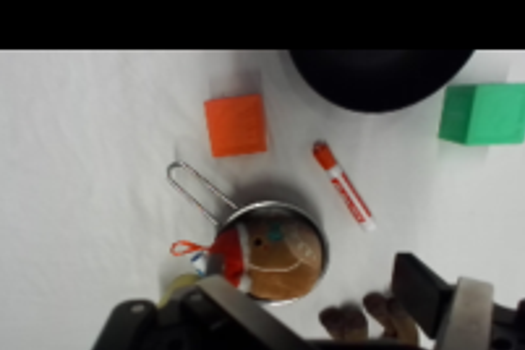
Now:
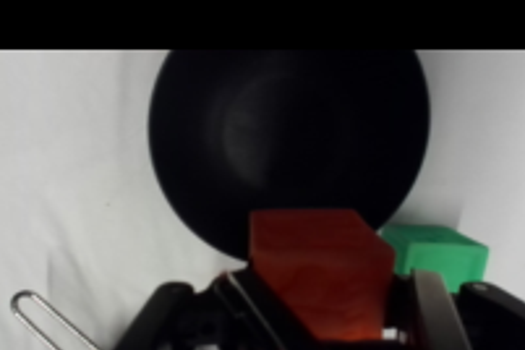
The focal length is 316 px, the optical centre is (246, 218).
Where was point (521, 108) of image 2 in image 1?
out of view
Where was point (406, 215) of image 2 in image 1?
[461, 77]
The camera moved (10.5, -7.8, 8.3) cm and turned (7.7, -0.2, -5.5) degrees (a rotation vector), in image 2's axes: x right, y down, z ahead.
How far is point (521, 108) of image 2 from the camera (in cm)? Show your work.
Match in image 1: out of view, so can't triangulate
Depth by eye ~ 24.2 cm
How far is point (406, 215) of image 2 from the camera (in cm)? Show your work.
Match in image 1: (461, 77)
Lens distortion: small
Without the rotation = (461, 77) rotated by (-7.7, 0.2, 5.5) degrees = (463, 145)
Shift in y = 145 - 215 = -70 px
Pixels from centre = 145 - 218 = -73 px
Depth = (focal length * move down - pixels from centre * move ahead) / shift = (316 * (-7.8) - (-73) * 8.3) / (-70) = (-2464.8 - (-605.9)) / (-70) = -1858.9 / (-70) = 26.6 cm
